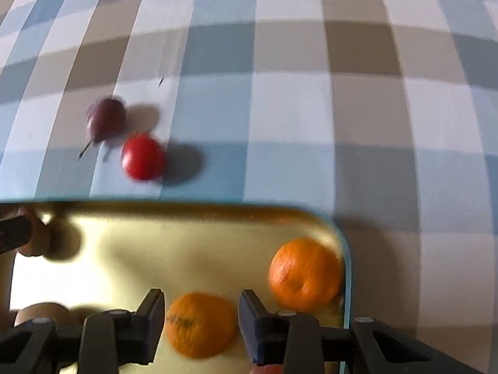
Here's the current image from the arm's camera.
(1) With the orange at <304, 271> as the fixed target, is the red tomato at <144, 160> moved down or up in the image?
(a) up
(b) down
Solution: b
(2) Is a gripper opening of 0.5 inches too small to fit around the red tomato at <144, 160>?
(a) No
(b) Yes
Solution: b
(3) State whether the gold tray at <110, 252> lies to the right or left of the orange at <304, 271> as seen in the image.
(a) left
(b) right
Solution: a
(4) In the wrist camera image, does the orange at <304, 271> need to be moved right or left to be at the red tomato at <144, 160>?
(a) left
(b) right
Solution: a
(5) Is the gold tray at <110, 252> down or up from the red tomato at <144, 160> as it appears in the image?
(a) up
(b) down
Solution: b
